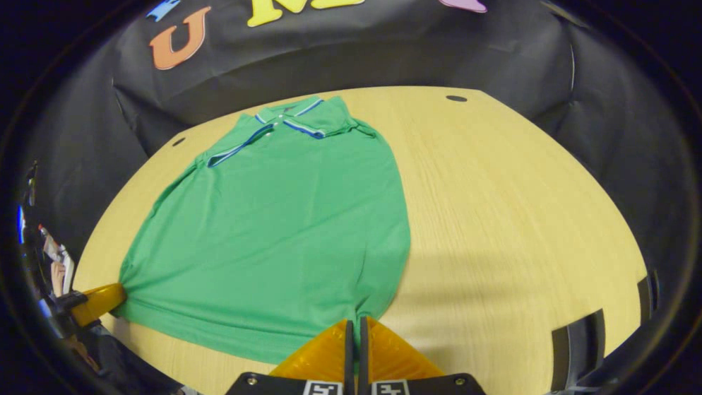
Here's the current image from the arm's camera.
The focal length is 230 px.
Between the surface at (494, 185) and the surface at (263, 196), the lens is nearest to the surface at (494, 185).
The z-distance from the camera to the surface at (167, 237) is 23.2 cm.
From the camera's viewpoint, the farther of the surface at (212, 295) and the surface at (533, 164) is the surface at (533, 164).
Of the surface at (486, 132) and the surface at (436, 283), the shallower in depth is the surface at (436, 283).
